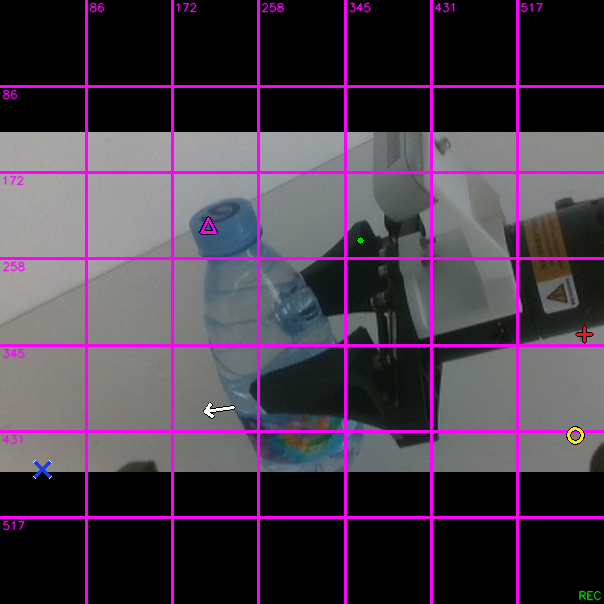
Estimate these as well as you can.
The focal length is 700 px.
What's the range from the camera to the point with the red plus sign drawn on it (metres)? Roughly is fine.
0.48 m
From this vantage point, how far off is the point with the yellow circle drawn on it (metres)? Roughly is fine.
0.41 m
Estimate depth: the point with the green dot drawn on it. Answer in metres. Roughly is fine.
0.35 m
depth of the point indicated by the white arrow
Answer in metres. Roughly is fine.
0.49 m
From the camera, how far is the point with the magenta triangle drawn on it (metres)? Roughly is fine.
0.32 m
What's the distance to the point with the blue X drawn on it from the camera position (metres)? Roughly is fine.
0.48 m
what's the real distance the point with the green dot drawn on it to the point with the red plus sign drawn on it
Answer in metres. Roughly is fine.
0.22 m
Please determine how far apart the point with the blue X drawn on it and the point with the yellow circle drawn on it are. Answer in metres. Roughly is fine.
0.35 m
